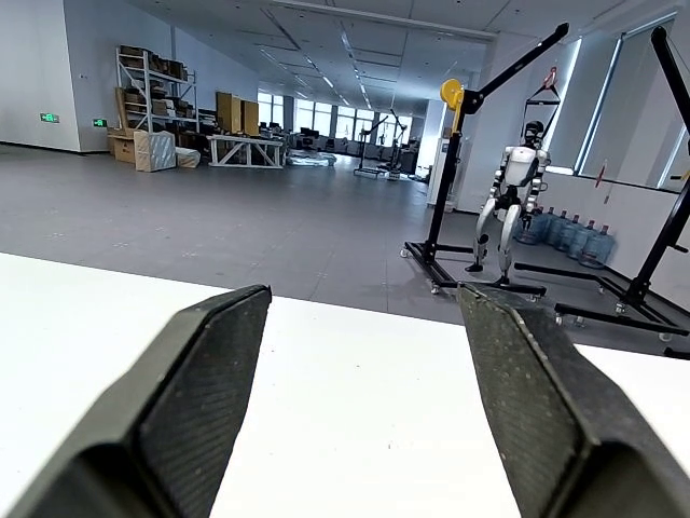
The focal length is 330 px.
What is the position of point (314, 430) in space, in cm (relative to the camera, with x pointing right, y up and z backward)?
(-3.7, -13.0, -27.3)

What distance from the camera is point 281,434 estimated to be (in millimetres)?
265

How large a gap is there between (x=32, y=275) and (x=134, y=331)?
0.690 feet

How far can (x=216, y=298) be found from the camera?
0.265 ft

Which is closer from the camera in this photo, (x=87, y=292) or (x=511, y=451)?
(x=511, y=451)

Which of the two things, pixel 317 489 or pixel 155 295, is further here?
pixel 155 295

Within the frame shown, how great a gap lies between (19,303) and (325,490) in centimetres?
41.1

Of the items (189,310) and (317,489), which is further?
(317,489)

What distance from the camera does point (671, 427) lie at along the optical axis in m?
0.333

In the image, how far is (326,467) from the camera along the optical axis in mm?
245

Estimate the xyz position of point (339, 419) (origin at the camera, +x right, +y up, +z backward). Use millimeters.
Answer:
(-17, -127, -288)

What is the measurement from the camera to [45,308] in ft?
1.230

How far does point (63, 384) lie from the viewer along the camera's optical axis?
0.279 meters

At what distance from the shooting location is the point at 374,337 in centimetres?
41.4

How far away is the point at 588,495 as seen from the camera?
0.054 m

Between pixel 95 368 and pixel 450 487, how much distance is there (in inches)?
12.76

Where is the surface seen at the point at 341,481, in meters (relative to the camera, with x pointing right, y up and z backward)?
(-0.013, -0.149, -0.237)

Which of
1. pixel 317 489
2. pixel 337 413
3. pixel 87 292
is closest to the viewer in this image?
pixel 317 489

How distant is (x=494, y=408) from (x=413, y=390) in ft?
0.897

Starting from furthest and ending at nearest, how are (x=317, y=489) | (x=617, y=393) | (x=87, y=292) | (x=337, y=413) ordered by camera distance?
(x=87, y=292)
(x=337, y=413)
(x=317, y=489)
(x=617, y=393)

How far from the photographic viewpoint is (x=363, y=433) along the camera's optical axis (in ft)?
0.912

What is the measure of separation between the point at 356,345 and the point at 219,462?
324 mm

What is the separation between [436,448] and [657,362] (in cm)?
39.8
